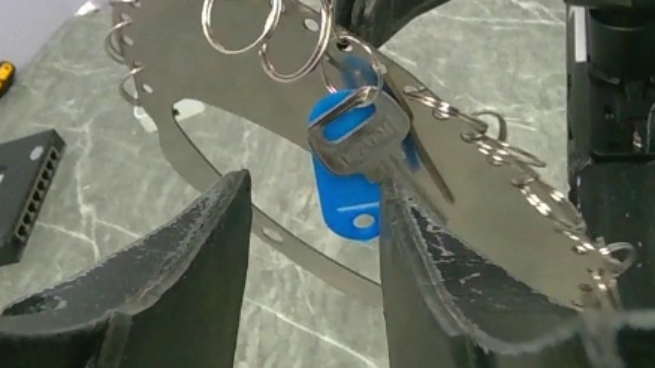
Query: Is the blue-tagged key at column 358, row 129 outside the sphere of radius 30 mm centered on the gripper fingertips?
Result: No
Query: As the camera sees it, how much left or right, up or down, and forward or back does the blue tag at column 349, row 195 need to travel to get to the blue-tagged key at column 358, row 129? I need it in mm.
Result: 2 mm to the right, 17 mm up, 5 mm back
